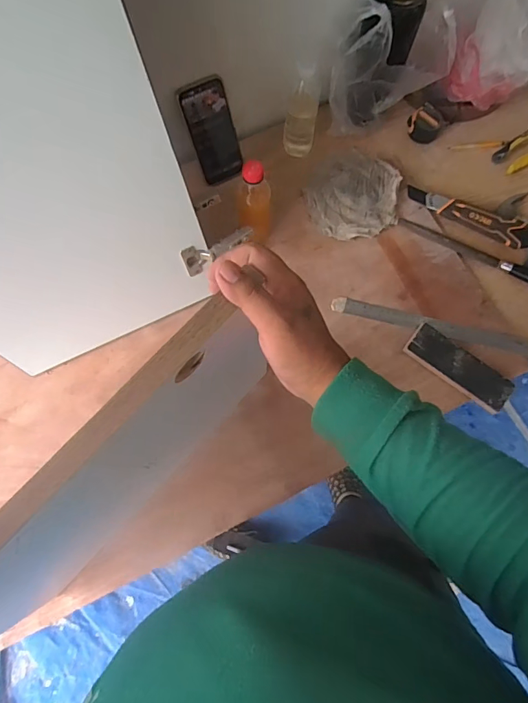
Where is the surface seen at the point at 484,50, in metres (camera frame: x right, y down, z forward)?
(0.379, -0.518, 0.742)

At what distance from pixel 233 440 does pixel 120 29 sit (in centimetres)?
62.6

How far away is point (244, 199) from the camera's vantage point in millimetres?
656

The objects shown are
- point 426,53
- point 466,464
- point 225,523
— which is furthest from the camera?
point 426,53

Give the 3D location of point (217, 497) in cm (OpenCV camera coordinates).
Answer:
(-7.3, 22.6, 67.0)

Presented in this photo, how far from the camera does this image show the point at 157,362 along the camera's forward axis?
318 millimetres

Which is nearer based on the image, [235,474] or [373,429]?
[373,429]

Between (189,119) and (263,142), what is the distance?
0.603ft

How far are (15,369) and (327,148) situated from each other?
0.670 metres

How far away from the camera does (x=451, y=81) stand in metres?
0.762

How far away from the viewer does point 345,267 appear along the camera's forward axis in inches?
29.80

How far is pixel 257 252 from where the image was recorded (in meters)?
0.339

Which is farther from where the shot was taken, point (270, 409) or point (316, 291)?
point (316, 291)

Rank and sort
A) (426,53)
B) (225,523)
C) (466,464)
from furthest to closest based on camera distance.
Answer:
1. (426,53)
2. (225,523)
3. (466,464)

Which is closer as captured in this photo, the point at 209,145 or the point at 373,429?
the point at 373,429

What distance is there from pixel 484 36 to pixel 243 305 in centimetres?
76.2

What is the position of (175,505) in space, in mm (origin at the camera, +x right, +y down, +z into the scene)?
(-136, 236, 661)

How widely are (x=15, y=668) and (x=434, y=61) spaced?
1703mm

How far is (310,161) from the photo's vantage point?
0.801 meters

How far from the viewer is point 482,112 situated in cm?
80.5

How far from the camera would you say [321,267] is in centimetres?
75.9

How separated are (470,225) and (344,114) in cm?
29.6

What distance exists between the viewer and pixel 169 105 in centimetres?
74.3
